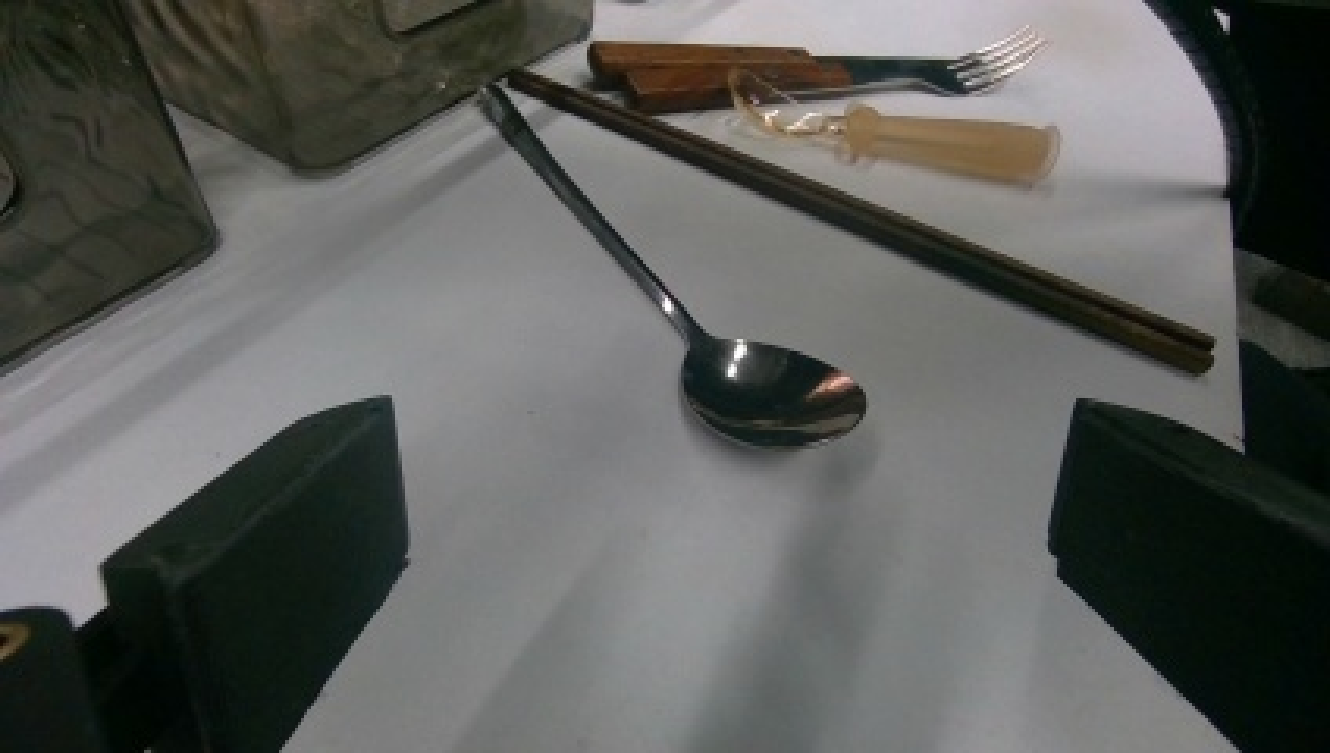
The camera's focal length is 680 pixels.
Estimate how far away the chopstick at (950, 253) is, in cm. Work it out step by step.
Real span ≈ 25.3 cm
Edges: (508, 77), (1213, 359)
Span in the image = √((1213 - 508)² + (359 - 77)²) = 759 px
Distance = focal length · real span / span in the image = 680 · 25.3 / 759 = 22.7 cm
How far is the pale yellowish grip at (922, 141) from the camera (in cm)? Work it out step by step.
Real span ≈ 8.0 cm
Edges: (846, 133), (1055, 157)
Span in the image = √((1055 - 846)² + (157 - 133)²) = 210 px
Distance = focal length · real span / span in the image = 680 · 8.0 / 210 = 25.9 cm
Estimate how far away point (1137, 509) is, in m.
0.07
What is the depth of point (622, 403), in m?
0.17
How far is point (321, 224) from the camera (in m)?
0.19
